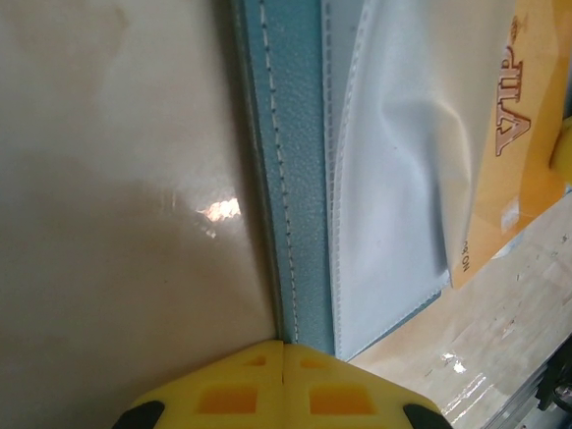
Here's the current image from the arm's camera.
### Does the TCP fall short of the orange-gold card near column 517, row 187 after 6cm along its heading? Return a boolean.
False

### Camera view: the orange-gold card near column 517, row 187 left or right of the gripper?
right

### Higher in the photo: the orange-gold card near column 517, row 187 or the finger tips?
The orange-gold card near column 517, row 187

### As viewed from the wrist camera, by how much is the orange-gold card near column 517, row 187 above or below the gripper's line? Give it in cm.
up: 3.1

